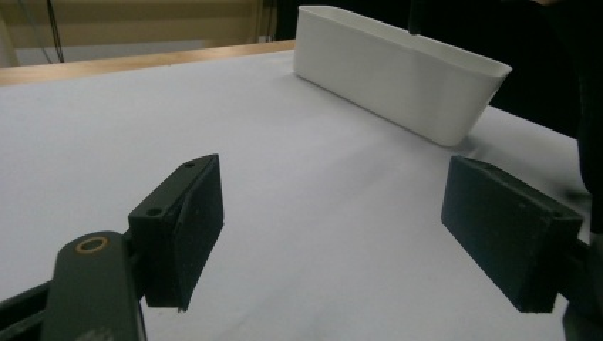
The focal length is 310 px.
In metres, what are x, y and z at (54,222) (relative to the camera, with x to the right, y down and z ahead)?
(-0.157, 0.033, 0.194)

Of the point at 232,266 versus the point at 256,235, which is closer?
the point at 232,266

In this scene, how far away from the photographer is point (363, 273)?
0.208 m

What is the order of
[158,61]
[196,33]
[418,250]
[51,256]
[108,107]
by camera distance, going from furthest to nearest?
[196,33], [158,61], [108,107], [418,250], [51,256]

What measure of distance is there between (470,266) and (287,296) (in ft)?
0.467

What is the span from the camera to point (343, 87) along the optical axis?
0.425 meters

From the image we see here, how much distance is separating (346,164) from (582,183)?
0.295 meters

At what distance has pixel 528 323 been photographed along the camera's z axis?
201 millimetres

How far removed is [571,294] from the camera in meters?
0.066

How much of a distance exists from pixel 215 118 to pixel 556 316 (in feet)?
1.093

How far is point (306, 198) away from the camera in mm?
258

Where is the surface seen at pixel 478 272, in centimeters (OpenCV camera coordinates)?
(13.2, 7.5, 22.8)

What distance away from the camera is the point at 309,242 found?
221 millimetres

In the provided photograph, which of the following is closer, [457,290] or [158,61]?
[457,290]

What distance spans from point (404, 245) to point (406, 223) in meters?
0.024

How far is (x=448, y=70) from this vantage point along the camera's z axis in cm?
33.3

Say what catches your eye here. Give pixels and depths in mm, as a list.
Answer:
- white oblong plastic bin (397, 78): 372 mm

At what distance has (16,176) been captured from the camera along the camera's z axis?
218 millimetres
